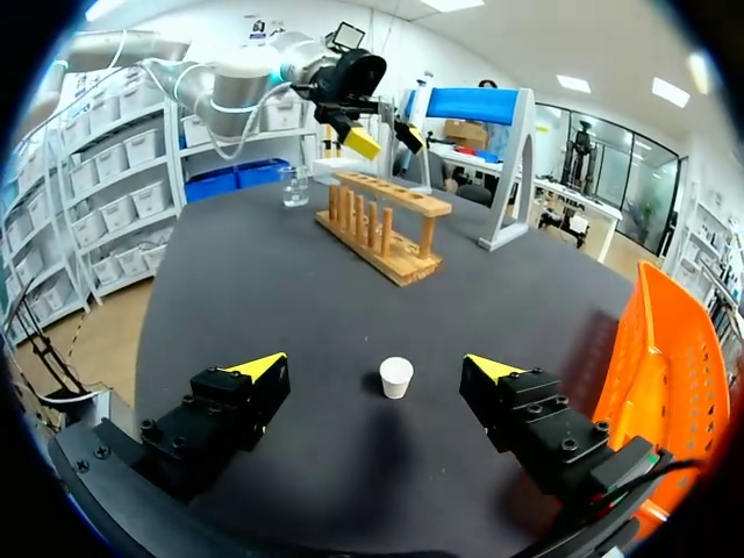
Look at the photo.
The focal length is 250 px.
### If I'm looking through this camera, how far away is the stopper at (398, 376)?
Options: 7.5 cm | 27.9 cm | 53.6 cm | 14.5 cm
14.5 cm

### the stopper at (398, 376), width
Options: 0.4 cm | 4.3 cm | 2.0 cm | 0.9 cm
2.0 cm

